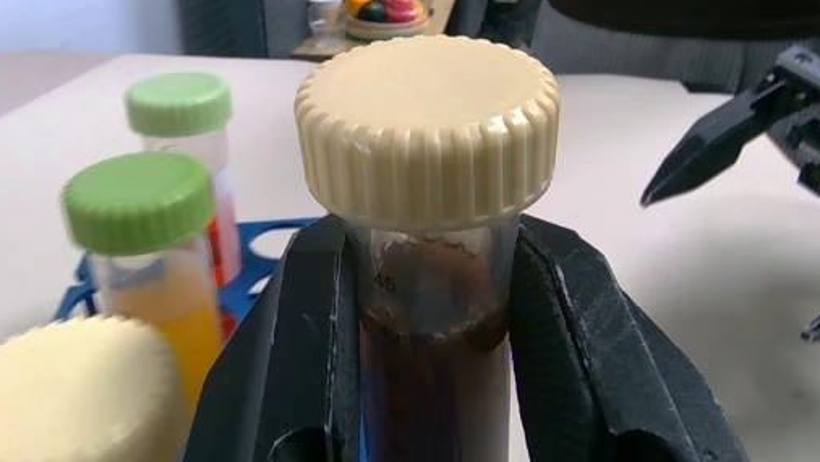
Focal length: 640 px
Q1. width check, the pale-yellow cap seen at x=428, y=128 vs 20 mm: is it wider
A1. Yes.

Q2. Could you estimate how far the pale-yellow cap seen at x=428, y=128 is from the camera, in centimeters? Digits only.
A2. 6.8

